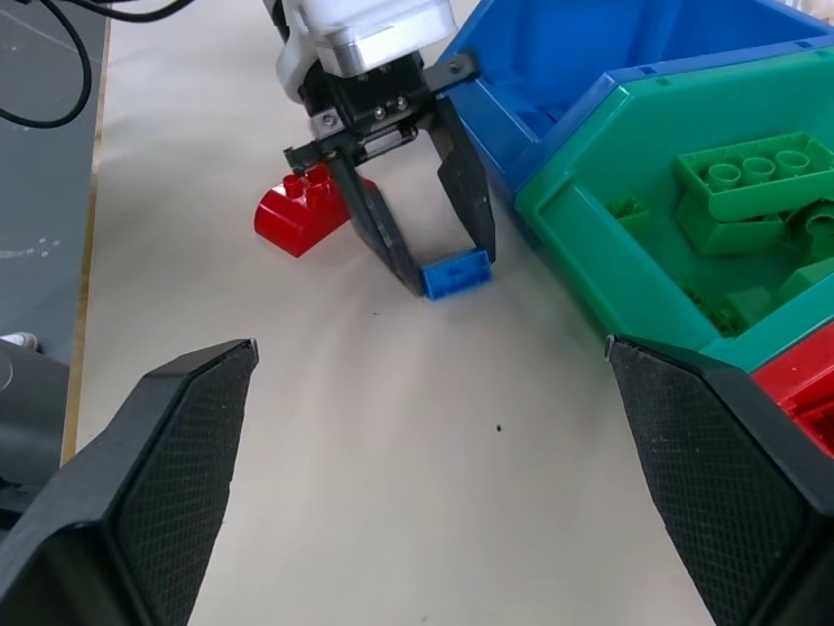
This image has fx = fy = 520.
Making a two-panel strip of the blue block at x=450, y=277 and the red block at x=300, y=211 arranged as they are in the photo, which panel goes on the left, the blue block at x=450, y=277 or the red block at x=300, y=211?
The red block.
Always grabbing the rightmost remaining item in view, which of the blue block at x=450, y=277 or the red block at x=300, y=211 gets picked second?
The red block.
